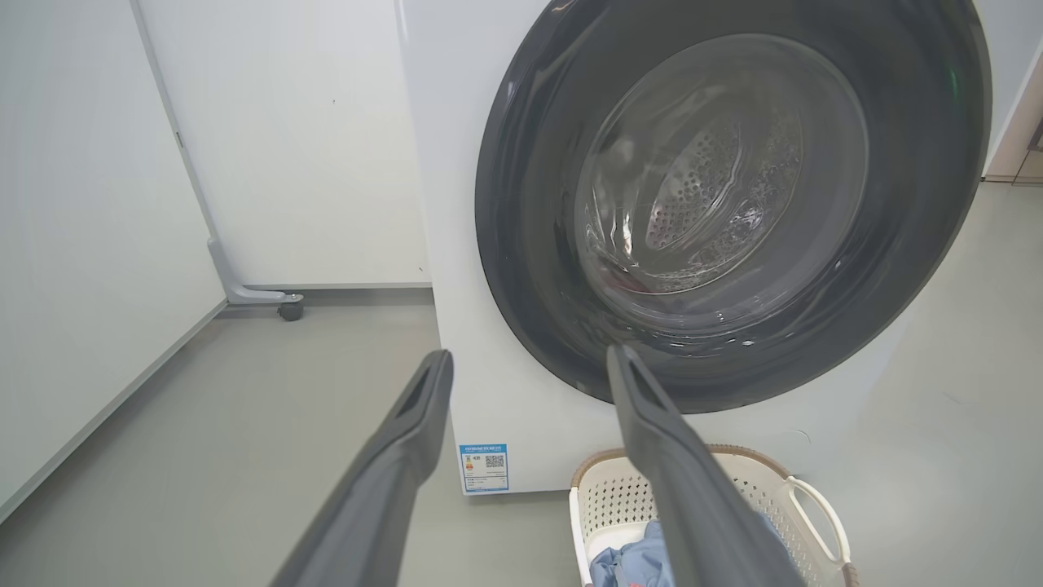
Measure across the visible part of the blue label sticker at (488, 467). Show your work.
Real span ≈ 6.3 cm
Edge pixels: (462, 469), (506, 466)
Span in the image = √((506 - 462)² + (469 - 466)²) = 44 px
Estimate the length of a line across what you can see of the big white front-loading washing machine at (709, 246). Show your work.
Real span ≈ 51.0 cm
Edge pixels: (429, 246), (948, 246)
Span in the image = 948 - 429 = 519 px
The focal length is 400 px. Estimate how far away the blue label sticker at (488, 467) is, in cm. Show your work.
Depth = focal length × real span / span in the image = 400 × 6.3 / 44 = 57.3 cm
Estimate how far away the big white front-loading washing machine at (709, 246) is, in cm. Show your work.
Depth = focal length × real span / span in the image = 400 × 51.0 / 519 = 39.3 cm
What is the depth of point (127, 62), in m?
0.669
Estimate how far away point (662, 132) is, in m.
0.389
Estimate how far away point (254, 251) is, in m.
0.944
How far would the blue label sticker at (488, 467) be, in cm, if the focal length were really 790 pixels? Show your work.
Depth = focal length × real span / span in the image = 790 × 6.3 / 44 = 113.1 cm
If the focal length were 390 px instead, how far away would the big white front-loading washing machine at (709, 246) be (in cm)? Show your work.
Depth = focal length × real span / span in the image = 390 × 51.0 / 519 = 38.3 cm
